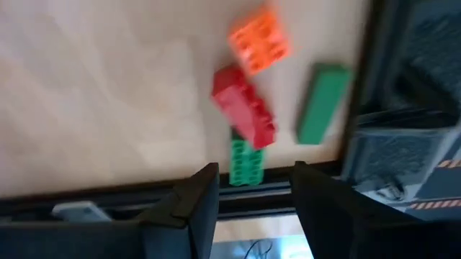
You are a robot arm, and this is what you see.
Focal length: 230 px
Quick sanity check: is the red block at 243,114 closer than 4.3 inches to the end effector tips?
yes
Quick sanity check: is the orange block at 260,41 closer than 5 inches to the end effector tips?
yes
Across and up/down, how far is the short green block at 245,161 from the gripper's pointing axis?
right: 0.2 inches; down: 2.0 inches
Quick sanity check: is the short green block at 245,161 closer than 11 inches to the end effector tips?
yes
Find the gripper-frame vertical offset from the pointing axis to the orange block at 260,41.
up: 2.3 inches
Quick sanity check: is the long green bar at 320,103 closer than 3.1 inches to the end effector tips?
no
